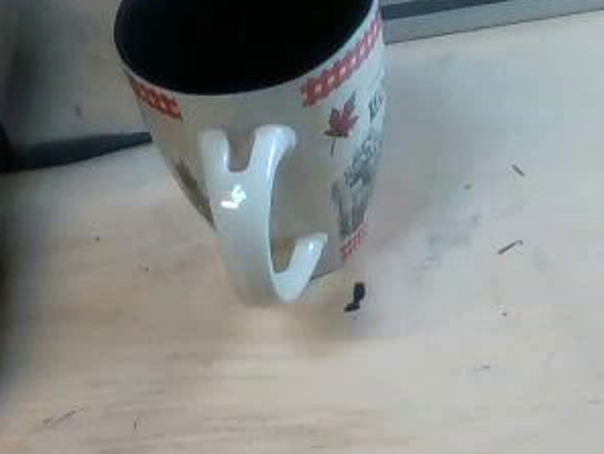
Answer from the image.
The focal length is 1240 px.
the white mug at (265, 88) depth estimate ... 36 centimetres
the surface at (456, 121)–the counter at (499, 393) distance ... 14 centimetres
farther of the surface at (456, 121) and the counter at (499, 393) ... the surface at (456, 121)
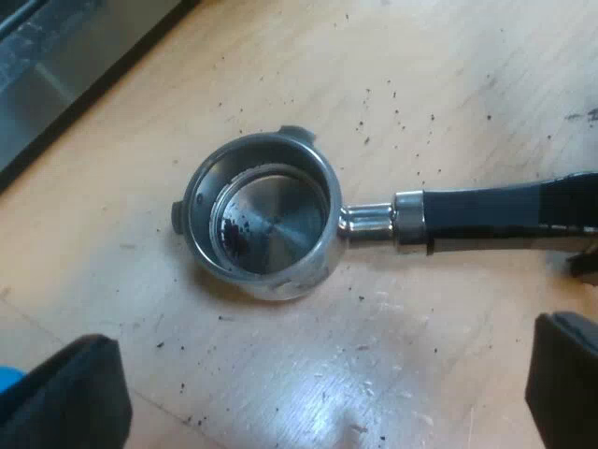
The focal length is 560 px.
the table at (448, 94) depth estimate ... 28 centimetres
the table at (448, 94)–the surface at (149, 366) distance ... 19 centimetres
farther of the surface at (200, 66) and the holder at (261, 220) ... the surface at (200, 66)
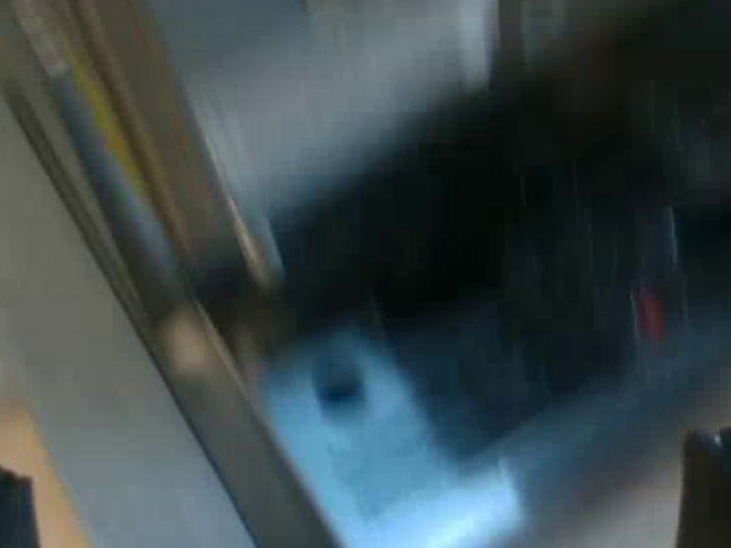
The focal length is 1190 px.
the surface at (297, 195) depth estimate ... 43 centimetres
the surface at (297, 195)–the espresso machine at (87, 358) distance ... 10 centimetres
